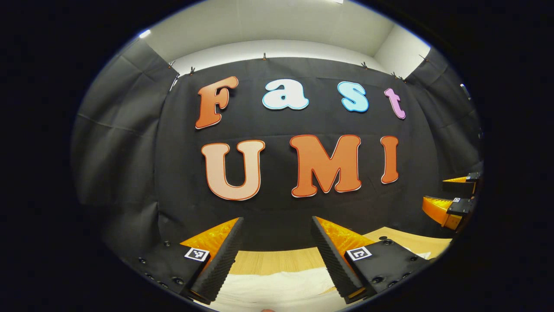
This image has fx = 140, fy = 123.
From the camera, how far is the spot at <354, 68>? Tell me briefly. 29.0 inches or so.
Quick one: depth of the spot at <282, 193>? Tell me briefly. It's about 25.1 inches away.
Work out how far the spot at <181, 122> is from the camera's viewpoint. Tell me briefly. It's about 26.8 inches away.
